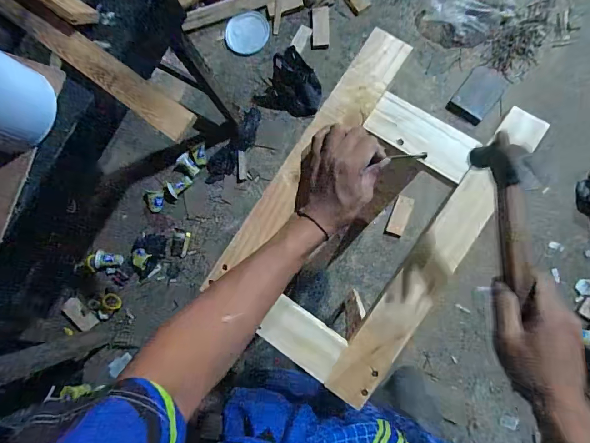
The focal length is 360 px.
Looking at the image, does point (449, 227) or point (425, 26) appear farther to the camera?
point (425, 26)

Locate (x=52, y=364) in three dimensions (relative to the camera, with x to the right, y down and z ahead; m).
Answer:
(-0.830, 0.488, 1.242)

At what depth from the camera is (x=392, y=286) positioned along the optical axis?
0.463 m

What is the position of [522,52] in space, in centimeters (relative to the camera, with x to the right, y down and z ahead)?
(87.5, -65.2, 139.9)

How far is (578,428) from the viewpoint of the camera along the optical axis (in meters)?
0.327

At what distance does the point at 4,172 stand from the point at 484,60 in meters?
1.587

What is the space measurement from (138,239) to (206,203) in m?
0.334

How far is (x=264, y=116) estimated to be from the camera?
1.482m

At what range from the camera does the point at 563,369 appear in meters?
0.341

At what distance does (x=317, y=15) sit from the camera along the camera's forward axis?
1.477m

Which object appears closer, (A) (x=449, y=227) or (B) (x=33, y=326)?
(A) (x=449, y=227)

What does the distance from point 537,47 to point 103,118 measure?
170.4cm

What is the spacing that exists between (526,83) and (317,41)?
0.845 meters

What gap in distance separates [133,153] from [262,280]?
4.357 feet

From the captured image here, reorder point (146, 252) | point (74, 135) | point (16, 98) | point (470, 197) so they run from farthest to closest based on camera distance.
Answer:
point (146, 252)
point (74, 135)
point (16, 98)
point (470, 197)

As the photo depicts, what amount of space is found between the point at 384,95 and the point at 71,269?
1.549 meters

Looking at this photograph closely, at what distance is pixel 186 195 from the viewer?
152.0 cm

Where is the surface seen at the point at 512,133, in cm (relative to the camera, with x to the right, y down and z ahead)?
(27.9, -11.4, 46.7)

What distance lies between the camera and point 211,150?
1.493 m

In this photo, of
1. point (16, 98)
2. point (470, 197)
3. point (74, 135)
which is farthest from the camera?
point (74, 135)

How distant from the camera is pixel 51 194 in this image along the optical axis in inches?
56.39

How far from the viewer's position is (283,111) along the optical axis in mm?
1484

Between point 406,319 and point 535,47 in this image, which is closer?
point 406,319
